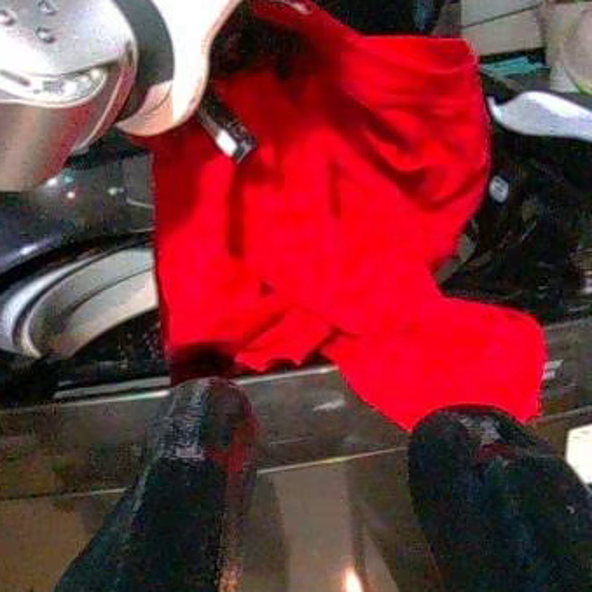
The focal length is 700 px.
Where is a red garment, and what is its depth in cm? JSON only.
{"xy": [302, 248], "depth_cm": 34.2}
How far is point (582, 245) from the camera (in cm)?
39.7
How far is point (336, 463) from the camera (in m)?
0.36
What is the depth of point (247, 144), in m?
0.32
